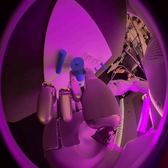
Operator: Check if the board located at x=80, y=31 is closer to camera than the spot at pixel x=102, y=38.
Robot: yes
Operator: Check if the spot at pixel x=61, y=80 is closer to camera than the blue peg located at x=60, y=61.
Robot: no
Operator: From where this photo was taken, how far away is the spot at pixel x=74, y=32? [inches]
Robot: 2.7in or so.
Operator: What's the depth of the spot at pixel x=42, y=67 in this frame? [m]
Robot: Roughly 0.082m.
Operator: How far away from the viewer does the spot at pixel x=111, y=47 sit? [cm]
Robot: Around 19.7cm.
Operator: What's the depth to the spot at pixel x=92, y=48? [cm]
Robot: It's about 13.5cm away.
